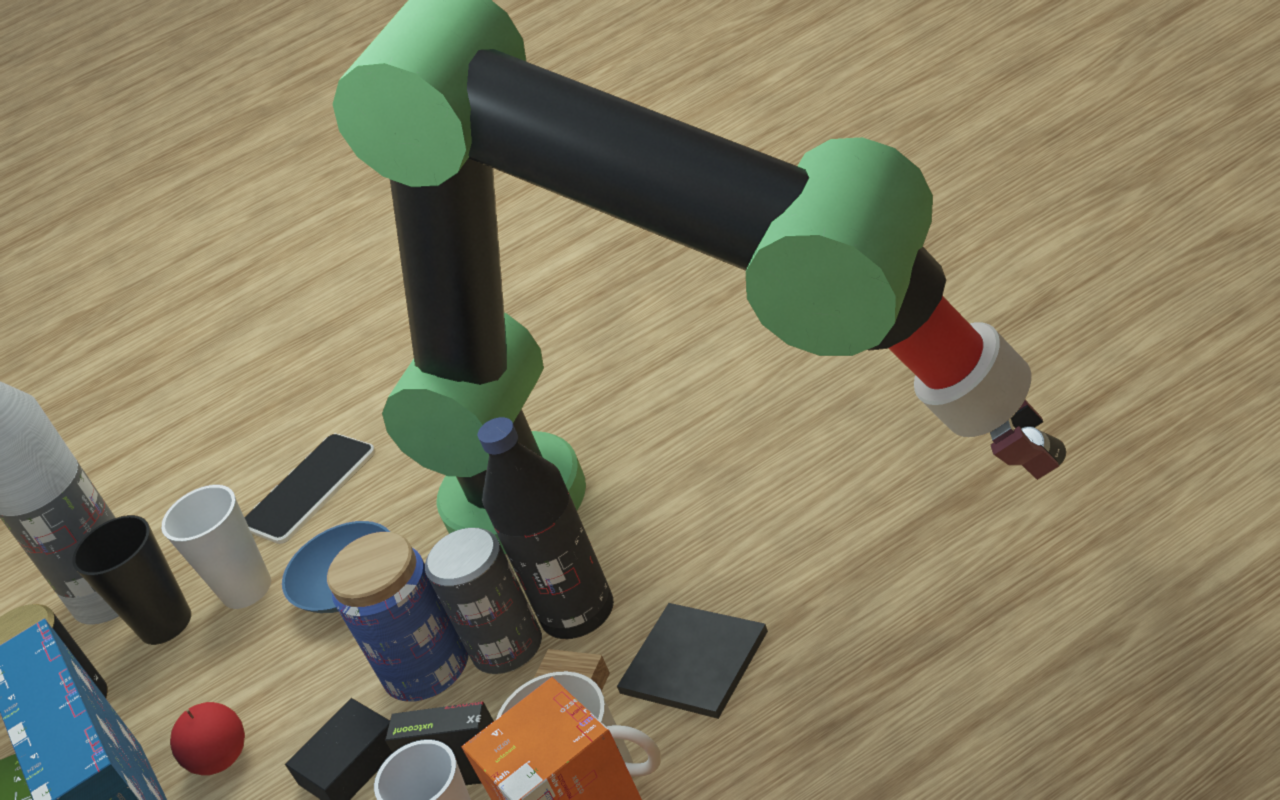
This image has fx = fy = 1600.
[INFO] sensor-to-can seen at column 483, row 600 distance (m): 1.33
[INFO] range to the cup seen at column 220, row 546 (m): 1.50
[INFO] est. distance the can seen at column 483, row 600 to the cup seen at column 220, row 546 (m): 0.31
